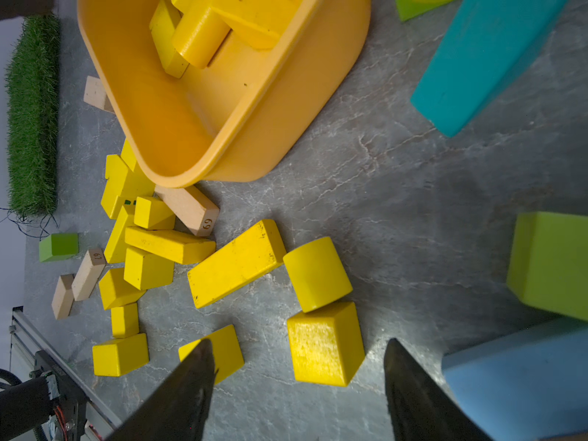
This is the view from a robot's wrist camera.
1. Looking at this photo, would you say the yellow cylinder at (317, 273) is nearer to the camera than the grey floor at (253, 321)?
1: No 2: Yes
2
2. Judge whether the yellow cube at (325, 344) lies more than 20 cm away from the camera.
1: No 2: Yes
1
3. depth check: pixel (516, 384) beyond pixel (430, 303)?
1: Yes 2: No
2
4. For pixel (416, 57) and pixel (165, 17), which is farther from the camera?
1: pixel (416, 57) 2: pixel (165, 17)
2
5. I wonder if pixel (486, 208) is further away from the camera than pixel (62, 32).
1: No 2: Yes
1
6. I need to know: is pixel (211, 264) over 9.2 cm from the camera?
1: Yes 2: No
1
